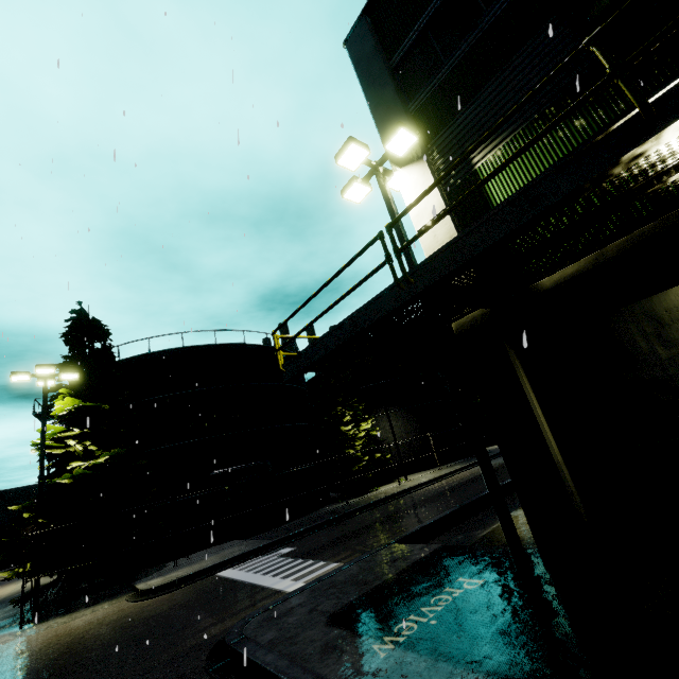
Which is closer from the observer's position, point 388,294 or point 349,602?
point 388,294

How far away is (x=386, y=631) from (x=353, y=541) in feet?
26.4

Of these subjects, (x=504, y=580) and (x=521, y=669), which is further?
(x=504, y=580)

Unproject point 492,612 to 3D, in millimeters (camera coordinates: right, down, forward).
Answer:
(2348, 4184, 5199)

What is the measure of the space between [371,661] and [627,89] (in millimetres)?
7332

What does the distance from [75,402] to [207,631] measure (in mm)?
13834

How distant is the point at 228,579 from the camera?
12.1 meters

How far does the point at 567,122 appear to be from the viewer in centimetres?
620

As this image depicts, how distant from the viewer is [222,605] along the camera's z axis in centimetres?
960

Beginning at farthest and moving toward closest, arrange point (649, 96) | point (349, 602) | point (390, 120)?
1. point (390, 120)
2. point (349, 602)
3. point (649, 96)

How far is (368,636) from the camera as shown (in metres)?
5.45

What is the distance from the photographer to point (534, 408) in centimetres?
633

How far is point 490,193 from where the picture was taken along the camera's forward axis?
7281 mm

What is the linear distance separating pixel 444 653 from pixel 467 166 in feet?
29.1

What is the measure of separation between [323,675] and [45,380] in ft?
59.2

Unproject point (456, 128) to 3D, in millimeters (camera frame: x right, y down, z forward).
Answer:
(2746, -4933, 7953)

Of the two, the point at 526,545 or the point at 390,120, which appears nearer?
the point at 526,545

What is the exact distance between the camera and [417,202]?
491 centimetres

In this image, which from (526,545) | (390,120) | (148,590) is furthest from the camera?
(148,590)

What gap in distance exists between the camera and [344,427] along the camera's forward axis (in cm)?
2847

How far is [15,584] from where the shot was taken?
2788 centimetres

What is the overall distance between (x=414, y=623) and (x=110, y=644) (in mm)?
8558

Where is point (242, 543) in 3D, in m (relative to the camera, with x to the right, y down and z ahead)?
(-4.91, 10.33, 17.17)
